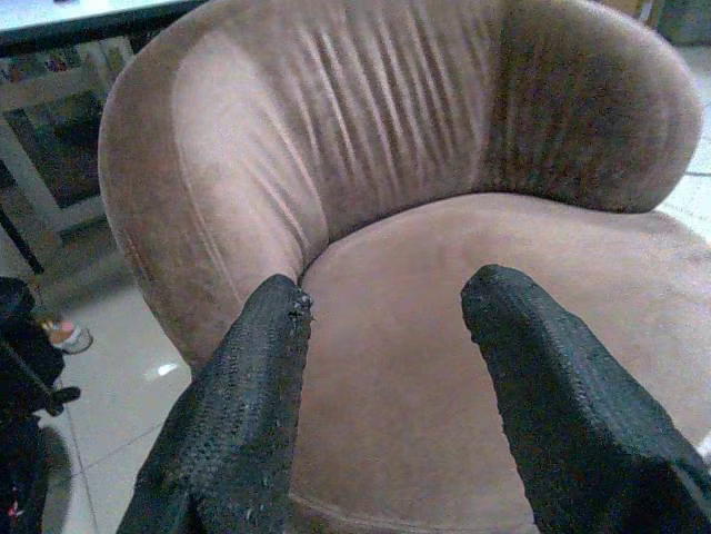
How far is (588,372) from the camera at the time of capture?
2.61 inches

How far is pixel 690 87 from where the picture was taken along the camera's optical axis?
0.688 m

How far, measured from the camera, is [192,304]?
45.7 cm

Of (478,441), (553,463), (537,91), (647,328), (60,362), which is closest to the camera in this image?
(553,463)

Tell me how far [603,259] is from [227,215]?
0.513 m

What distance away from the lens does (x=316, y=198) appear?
69.4 centimetres

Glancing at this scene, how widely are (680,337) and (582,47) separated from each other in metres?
0.458

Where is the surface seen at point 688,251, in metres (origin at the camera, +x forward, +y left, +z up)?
(0.673, -0.491, 0.021)

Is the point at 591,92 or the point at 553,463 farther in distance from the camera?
the point at 591,92

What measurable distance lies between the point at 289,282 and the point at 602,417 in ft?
0.213

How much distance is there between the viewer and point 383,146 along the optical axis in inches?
29.11

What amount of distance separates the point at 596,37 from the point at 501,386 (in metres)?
0.793

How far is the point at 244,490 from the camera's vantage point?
5.9cm

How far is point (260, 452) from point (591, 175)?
2.708 feet

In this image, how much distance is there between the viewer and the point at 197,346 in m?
0.478

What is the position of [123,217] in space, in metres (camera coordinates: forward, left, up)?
(0.448, 0.232, 0.048)

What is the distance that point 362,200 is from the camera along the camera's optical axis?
75.4 cm

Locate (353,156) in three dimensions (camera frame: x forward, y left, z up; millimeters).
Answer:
(719, 8, 173)

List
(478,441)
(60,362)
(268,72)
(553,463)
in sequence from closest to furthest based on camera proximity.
(553,463) → (478,441) → (268,72) → (60,362)

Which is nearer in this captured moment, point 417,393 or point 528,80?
point 417,393

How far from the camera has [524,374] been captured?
7.8 centimetres

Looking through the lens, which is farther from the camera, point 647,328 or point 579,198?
point 579,198

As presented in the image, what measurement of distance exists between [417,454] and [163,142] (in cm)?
41.6
